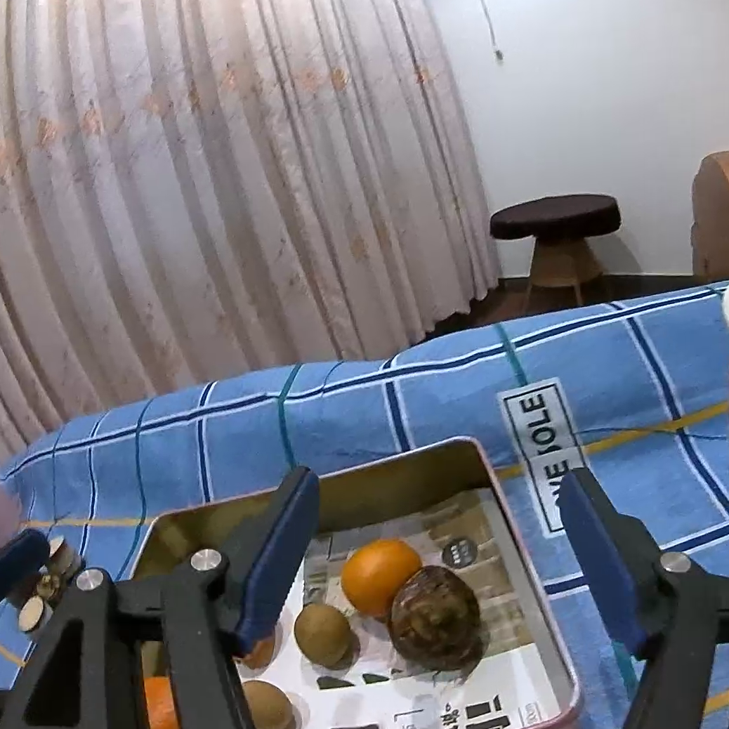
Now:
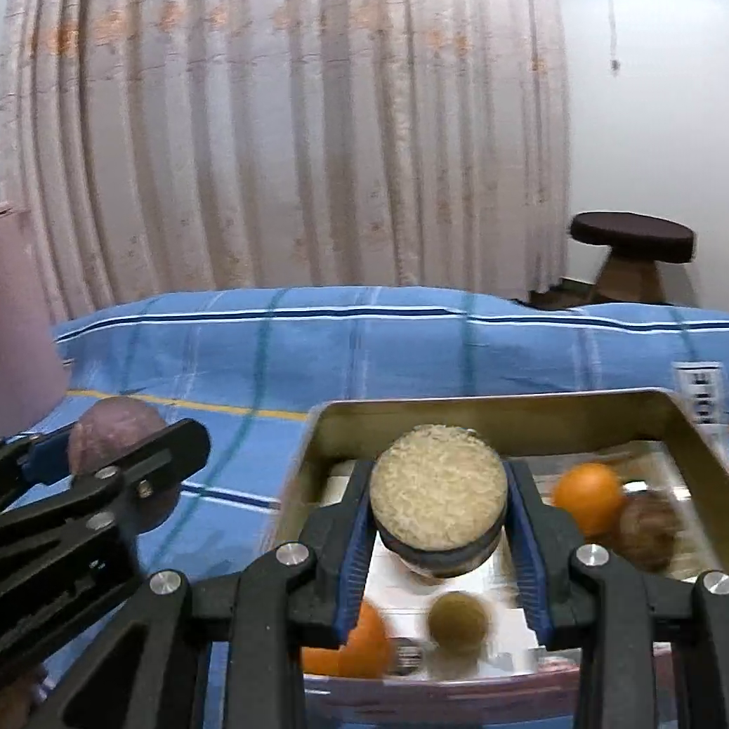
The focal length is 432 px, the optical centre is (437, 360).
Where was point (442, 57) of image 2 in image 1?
[321, 97]
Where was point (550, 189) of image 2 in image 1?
[464, 195]
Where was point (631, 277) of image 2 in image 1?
[562, 261]
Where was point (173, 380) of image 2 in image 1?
[85, 502]
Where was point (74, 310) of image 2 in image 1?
[27, 437]
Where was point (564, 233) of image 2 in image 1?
[489, 234]
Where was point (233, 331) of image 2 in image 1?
[115, 450]
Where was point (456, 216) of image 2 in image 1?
[373, 249]
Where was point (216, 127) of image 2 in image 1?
[115, 228]
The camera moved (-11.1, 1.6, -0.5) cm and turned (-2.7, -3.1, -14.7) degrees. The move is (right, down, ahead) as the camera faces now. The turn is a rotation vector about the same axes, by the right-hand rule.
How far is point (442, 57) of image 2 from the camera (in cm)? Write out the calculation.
Same point in image 1: (321, 97)
Lens distortion: too large to triangulate
Depth by eye ≈ 133.1 cm
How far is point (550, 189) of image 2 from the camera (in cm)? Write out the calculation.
Same point in image 1: (464, 195)
Lens distortion: too large to triangulate
Depth by eye ≈ 213.4 cm
